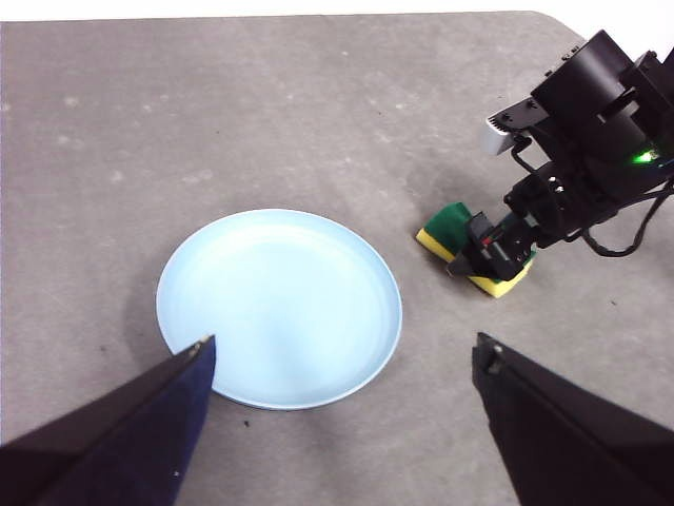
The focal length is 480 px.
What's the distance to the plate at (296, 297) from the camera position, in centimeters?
Roughly 42.0 cm.
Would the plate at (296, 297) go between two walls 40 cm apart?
Yes
